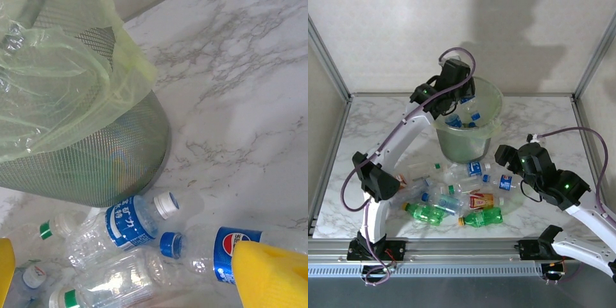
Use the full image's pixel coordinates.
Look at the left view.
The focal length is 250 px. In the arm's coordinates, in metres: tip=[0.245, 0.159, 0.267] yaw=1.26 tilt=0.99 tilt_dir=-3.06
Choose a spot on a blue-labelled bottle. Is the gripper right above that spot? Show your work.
Blue-labelled bottle: at (132, 225)
Spot straight below the gripper: (226, 269)
Error right in the picture ≈ -0.100 m
Error up in the picture ≈ 0.051 m
Picture right, in the arm's axes = (cos(yaw), sin(yaw)) = (cos(1.26), sin(1.26)) = (0.306, 0.952)
Picture up, in the arm's axes = (-sin(yaw), cos(yaw)) = (-0.952, 0.306)
Move = error right × picture right + error up × picture up = -0.100 × (0.306, 0.952) + 0.051 × (-0.952, 0.306) = (-0.079, -0.080) m
New position = tip + move = (0.245, 0.159) + (-0.079, -0.080) = (0.166, 0.079) m
Length of the move = √((-0.079)² + (-0.080)²) = 0.112 m
Lined up (within 0.02 m)? 0.112 ≥ 0.02, so no
